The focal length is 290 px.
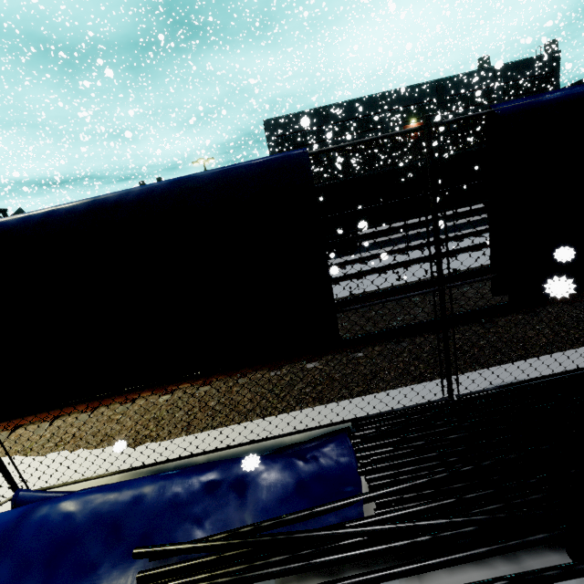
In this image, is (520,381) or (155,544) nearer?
(155,544)

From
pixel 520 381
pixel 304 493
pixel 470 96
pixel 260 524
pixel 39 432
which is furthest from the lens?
pixel 470 96

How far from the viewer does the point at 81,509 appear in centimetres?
280

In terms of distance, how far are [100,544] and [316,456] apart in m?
2.10

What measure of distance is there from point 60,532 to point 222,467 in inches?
58.9

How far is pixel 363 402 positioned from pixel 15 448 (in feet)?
18.2

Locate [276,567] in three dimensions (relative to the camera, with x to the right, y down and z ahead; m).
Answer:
(-0.12, 2.01, 2.13)

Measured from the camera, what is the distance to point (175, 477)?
9.85 feet

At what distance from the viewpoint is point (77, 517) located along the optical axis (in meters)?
2.75

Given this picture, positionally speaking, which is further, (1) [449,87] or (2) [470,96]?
(2) [470,96]

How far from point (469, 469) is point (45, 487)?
470cm

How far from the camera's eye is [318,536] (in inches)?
88.1

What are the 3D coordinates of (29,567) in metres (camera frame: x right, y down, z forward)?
(-2.31, 2.42, 2.57)

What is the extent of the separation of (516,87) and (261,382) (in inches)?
2215

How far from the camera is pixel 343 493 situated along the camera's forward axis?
267 centimetres

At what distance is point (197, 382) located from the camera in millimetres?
5125

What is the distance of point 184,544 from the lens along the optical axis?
7.88ft

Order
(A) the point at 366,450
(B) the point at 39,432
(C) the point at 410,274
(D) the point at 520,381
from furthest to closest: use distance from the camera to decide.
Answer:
(C) the point at 410,274 > (B) the point at 39,432 > (D) the point at 520,381 > (A) the point at 366,450

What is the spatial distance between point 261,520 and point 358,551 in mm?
962

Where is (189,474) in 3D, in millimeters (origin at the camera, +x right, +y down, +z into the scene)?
(-1064, 1887, 3027)

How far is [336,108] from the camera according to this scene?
131ft

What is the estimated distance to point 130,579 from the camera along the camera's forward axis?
2445 mm

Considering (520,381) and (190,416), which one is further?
(190,416)
